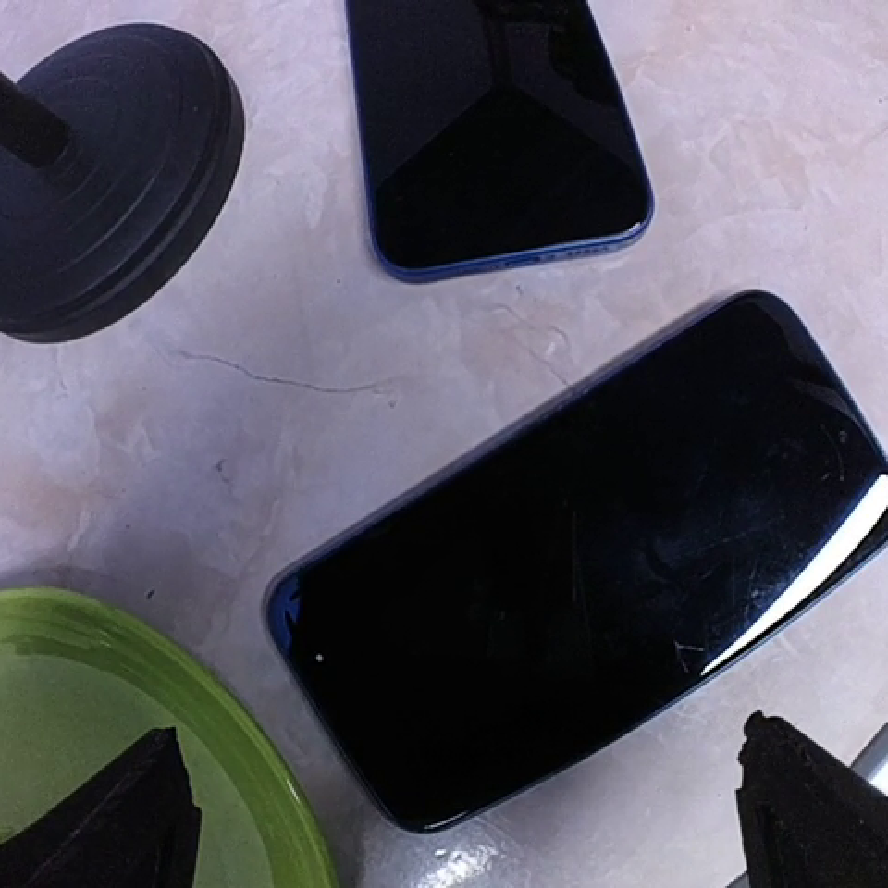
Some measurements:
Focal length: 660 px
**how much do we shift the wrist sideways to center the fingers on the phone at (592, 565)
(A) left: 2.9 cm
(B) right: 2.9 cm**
B

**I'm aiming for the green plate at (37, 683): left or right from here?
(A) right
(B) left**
B

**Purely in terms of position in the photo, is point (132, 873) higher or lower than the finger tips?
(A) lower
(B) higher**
A

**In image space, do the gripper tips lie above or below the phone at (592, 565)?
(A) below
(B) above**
A

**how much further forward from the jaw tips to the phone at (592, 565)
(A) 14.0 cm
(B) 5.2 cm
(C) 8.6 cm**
B

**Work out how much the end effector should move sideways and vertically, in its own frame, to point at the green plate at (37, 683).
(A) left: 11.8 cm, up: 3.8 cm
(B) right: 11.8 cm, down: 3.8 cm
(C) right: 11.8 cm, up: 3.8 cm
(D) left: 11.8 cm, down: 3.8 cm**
D

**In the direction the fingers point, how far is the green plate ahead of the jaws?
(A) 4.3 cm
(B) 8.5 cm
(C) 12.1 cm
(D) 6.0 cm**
A

